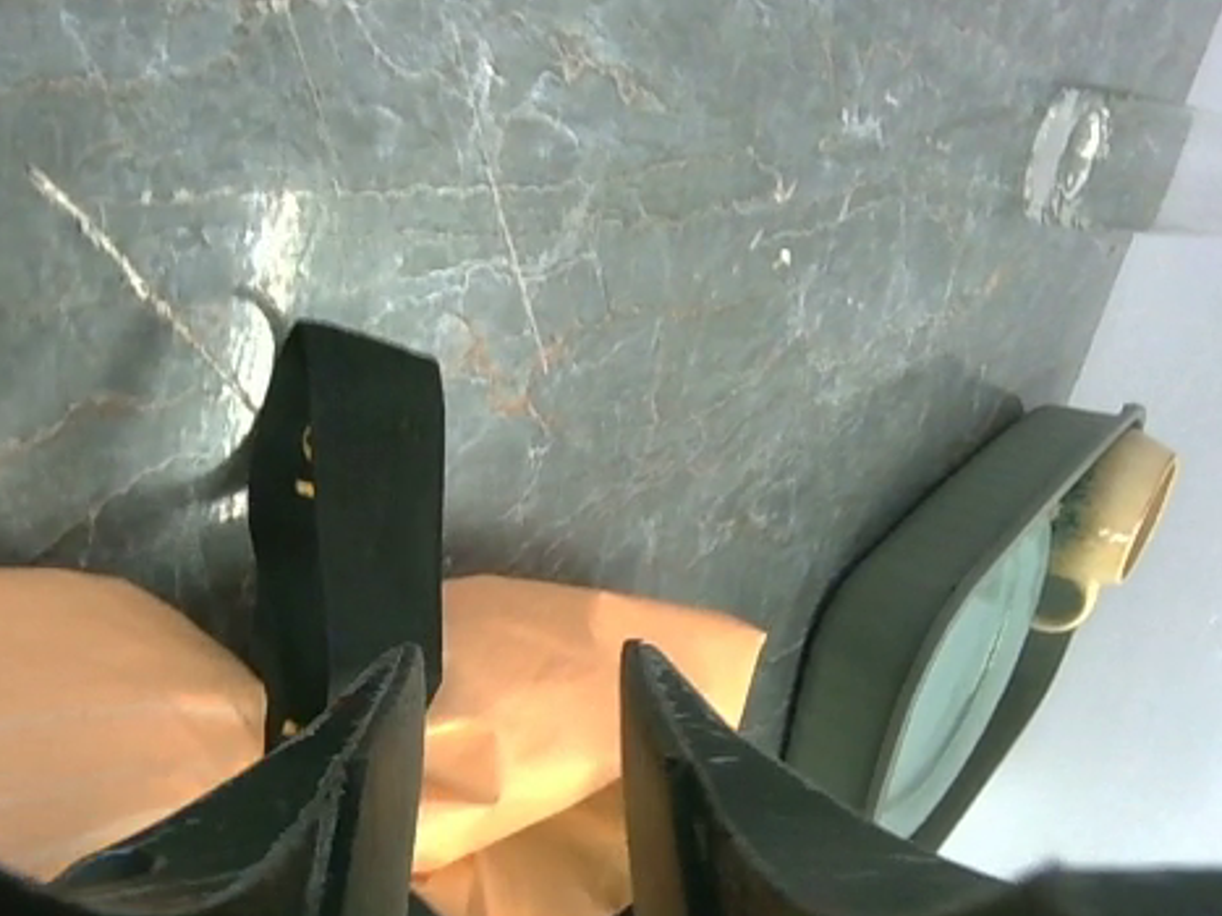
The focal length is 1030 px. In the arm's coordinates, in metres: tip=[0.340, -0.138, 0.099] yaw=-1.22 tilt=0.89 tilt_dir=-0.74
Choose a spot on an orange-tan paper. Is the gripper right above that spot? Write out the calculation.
Orange-tan paper: pixel (24, 715)
Going straight down, the gripper lands at: (310, 546)
Gap right in the image: about -0.055 m
Gap up in the image: about 0.001 m
Image right, in the arm's axes = (cos(yaw), sin(yaw)) = (cos(-1.22), sin(-1.22)) = (0.344, -0.939)
Image up, in the arm's axes = (-sin(yaw), cos(yaw)) = (0.939, 0.344)
Move = gap right * image right + gap up * image up = -0.055 * (0.344, -0.939) + 0.001 * (0.939, 0.344) = (-0.018, 0.052) m
Goal = tip + move = (0.340, -0.138) + (-0.018, 0.052) = (0.322, -0.086) m
Distance to move = sqrt((-0.018)^2 + 0.052^2) = 0.055 m
Lined up (within 0.02 m)? 0.055 >= 0.02, so no
